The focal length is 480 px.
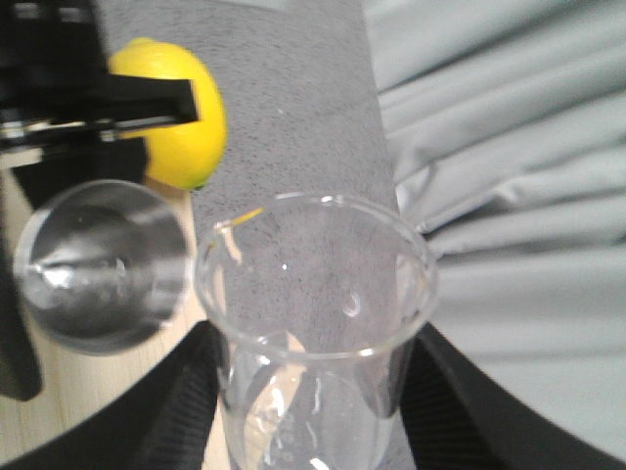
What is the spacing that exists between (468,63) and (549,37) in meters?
0.087

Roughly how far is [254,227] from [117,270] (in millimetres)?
60

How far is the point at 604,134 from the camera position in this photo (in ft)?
1.435

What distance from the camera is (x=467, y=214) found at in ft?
1.759

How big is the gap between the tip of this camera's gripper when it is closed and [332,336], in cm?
0.6

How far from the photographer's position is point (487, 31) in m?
0.530

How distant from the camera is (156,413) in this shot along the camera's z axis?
7.5 centimetres

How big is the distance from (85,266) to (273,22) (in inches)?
15.33

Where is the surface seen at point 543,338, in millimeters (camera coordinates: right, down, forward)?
(249, 125, 530)

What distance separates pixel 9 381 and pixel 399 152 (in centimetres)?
51.1

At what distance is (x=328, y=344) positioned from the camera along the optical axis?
119 millimetres

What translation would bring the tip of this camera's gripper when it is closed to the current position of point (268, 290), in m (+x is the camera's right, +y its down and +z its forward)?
(-0.013, -0.016, 0.001)

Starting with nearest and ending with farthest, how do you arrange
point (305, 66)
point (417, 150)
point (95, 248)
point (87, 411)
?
point (95, 248)
point (87, 411)
point (305, 66)
point (417, 150)

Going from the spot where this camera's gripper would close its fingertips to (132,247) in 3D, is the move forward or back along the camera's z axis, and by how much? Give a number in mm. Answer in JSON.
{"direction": "forward", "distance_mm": 24}

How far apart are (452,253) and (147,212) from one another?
1.514ft

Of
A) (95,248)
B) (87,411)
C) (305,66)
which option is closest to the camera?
(95,248)

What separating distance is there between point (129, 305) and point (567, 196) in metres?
0.441

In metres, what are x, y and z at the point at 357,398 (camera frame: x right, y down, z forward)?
(0.008, 0.033, 0.093)

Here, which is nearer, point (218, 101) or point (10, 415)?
point (10, 415)

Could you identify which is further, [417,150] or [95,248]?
[417,150]

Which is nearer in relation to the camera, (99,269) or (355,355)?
(355,355)

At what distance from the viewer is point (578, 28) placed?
48.8 cm

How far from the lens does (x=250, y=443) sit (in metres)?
0.099

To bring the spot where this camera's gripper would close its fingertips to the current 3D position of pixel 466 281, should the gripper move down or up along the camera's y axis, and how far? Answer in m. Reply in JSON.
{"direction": "down", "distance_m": 0.032}

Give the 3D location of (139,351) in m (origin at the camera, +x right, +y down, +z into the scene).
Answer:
(-0.103, 0.073, 0.280)

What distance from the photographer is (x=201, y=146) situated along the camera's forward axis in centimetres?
26.5

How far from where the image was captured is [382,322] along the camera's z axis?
0.120 meters
